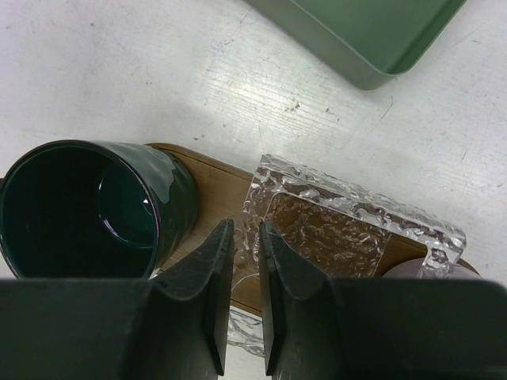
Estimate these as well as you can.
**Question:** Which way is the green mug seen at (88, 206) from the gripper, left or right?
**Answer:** left

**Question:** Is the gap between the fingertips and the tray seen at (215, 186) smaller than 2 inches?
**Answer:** no

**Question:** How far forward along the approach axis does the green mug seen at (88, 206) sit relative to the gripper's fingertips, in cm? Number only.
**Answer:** 5.1

